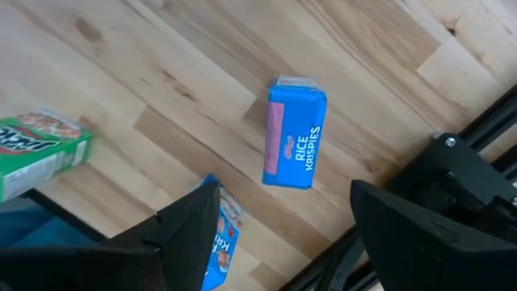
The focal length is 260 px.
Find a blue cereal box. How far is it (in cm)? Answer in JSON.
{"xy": [296, 104], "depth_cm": 18.2}
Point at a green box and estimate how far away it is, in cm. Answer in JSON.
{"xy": [45, 142], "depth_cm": 29.1}
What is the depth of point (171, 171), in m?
0.35
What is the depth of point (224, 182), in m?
0.35
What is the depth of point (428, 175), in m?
0.29
